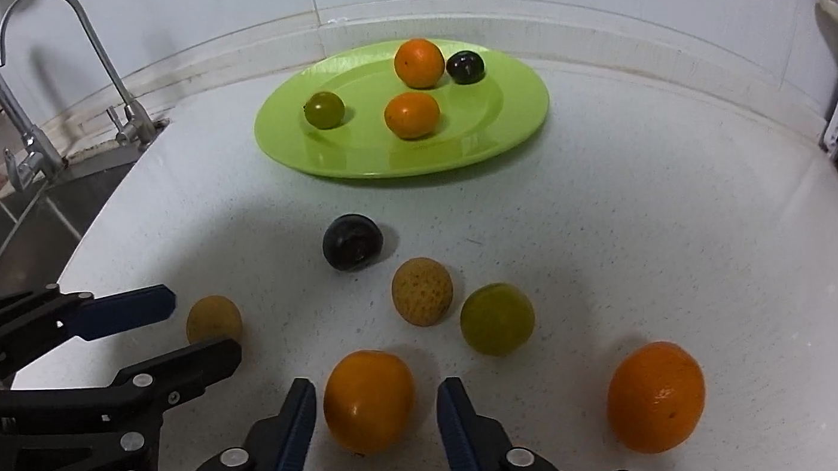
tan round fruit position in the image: <214, 320>
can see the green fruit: Yes.
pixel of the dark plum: <353, 241>
